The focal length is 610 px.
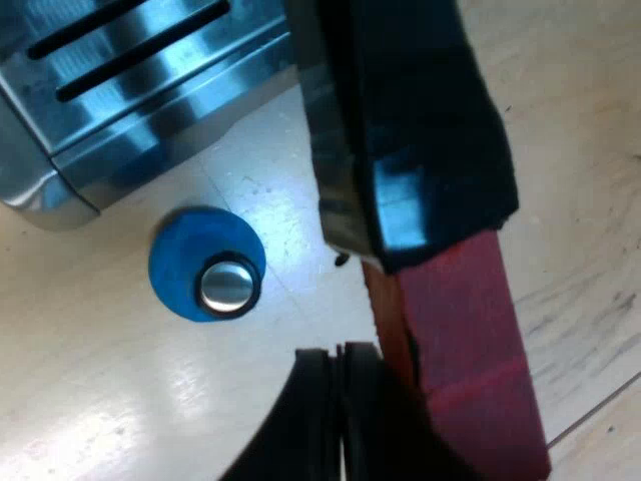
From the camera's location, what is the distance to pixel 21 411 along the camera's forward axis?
0.263 meters

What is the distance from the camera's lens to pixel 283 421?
8.7 centimetres

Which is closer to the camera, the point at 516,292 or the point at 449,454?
the point at 449,454

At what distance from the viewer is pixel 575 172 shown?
34.1 centimetres

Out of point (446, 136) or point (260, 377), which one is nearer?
point (446, 136)

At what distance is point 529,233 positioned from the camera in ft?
1.100

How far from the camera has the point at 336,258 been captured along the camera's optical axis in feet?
0.989

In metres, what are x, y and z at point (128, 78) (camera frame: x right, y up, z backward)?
(-0.069, 0.061, -0.211)

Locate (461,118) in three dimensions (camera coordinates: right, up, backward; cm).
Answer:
(1.8, 1.9, -8.4)

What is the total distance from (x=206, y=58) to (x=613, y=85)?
24.0 centimetres

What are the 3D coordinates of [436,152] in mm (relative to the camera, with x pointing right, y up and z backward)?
(15, 14, -83)

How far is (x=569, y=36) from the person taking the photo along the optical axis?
1.088ft

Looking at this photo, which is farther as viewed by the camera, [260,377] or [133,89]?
[260,377]

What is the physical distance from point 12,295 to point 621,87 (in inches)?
12.99

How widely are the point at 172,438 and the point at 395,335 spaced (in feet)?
0.720

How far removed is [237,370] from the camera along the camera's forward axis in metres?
0.292

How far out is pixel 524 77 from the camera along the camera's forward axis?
32.5 centimetres

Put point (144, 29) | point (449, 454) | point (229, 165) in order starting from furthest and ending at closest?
point (229, 165)
point (144, 29)
point (449, 454)

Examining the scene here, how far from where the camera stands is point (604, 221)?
35.0 cm

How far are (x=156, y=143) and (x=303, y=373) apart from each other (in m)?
0.156

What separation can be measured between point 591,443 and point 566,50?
0.741 ft

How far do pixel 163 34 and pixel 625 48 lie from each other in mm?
262

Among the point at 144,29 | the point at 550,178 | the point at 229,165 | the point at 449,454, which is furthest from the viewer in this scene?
the point at 550,178
